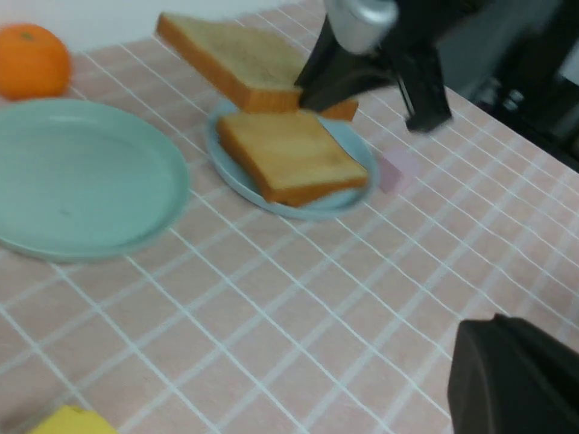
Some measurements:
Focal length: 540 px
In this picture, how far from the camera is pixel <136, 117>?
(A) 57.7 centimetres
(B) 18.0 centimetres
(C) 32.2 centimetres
A
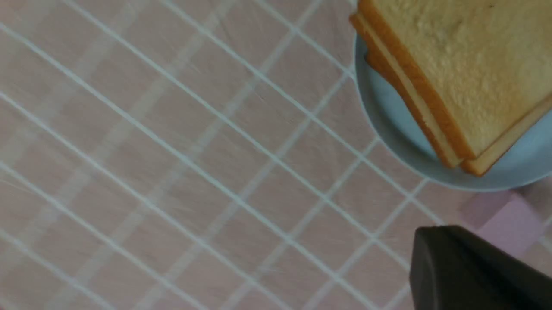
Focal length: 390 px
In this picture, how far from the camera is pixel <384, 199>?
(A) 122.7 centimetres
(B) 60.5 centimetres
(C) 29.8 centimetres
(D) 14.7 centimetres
C
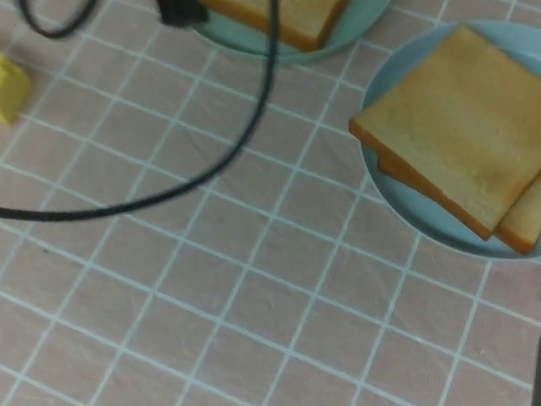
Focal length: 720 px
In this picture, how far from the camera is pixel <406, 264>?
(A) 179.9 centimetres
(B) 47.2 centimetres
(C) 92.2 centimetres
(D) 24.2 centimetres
B
